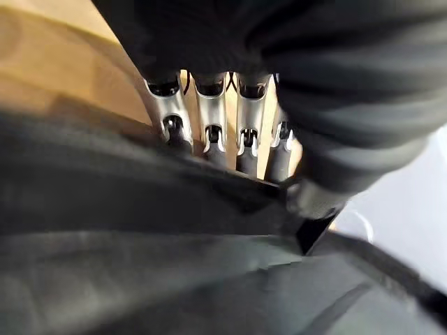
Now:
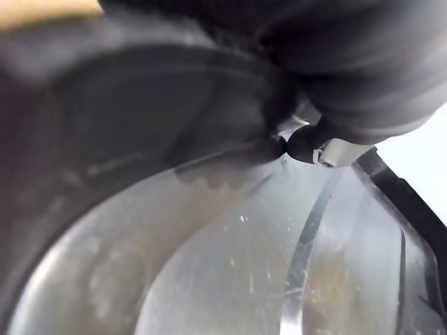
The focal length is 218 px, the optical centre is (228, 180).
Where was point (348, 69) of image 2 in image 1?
on the gripper
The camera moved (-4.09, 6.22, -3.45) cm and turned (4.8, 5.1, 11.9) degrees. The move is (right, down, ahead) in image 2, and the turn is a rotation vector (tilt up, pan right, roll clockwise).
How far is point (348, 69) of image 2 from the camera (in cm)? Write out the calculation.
Same point in image 1: it moves with the camera, so can't triangulate
Estimated depth ≈ 5.3 cm
